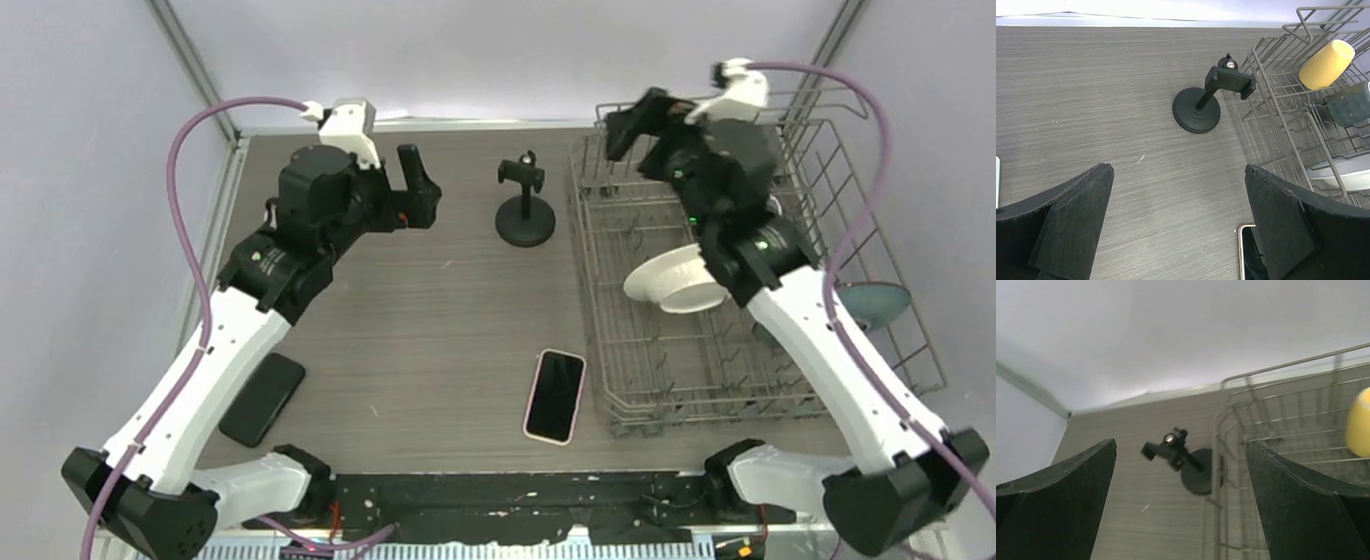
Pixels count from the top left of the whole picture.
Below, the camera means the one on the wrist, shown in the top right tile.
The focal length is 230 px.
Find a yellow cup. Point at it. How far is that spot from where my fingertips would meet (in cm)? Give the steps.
Where the fingertips would meet: at (1178, 169), depth ≈ 14.9 cm
Yellow cup: at (1326, 63), depth ≈ 52.0 cm
Ahead = object depth - fingertip depth = 52.0 - 14.9 = 37.1 cm
Right of the fingertips ≈ 33.2 cm
Down from the fingertips ≈ -19.6 cm
Total distance = sqrt(ahead^2 + right^2 + down^2) = sqrt(37.1^2 + 33.2^2 + (-19.6)^2) = 53.5 cm
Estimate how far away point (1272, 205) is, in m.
0.108
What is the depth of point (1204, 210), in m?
0.459
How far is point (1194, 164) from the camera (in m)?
0.484
